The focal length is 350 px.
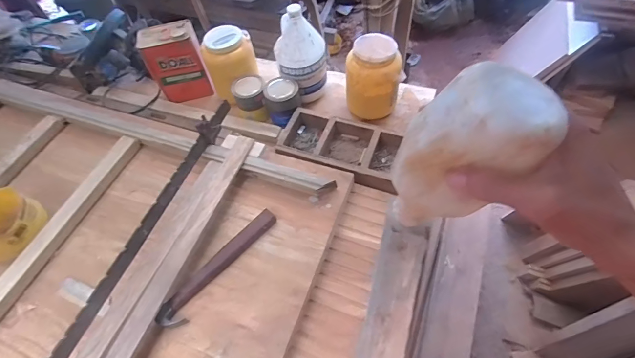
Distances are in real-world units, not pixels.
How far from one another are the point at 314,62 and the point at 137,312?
2.667ft

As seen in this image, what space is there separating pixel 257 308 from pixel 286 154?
0.434 metres

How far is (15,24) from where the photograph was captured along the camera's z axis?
1498 mm

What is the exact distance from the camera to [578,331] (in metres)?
1.564

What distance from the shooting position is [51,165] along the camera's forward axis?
41.31 inches

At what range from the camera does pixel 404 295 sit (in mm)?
331

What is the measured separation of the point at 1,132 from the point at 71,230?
0.612m

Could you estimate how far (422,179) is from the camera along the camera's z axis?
0.276 metres

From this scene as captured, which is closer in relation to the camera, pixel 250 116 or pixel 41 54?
pixel 250 116

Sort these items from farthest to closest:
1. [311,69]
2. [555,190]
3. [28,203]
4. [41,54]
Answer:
1. [41,54]
2. [311,69]
3. [28,203]
4. [555,190]

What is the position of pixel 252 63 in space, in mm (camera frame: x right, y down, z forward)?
(-212, -376, 1138)

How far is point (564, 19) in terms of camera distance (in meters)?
2.115

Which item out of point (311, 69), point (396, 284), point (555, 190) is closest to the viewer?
point (555, 190)

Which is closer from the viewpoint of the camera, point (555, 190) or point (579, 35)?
point (555, 190)

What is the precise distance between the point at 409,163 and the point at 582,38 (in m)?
2.574

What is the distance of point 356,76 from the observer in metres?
1.003

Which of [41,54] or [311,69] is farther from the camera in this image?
[41,54]

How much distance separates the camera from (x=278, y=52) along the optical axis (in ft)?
3.466

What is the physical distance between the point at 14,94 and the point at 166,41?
1.800ft

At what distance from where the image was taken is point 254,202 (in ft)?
2.893

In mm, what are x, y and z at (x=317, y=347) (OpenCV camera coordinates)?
(0, 355, 738)

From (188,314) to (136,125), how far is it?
581 mm

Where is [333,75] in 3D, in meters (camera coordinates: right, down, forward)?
(0.061, -0.390, 1.313)
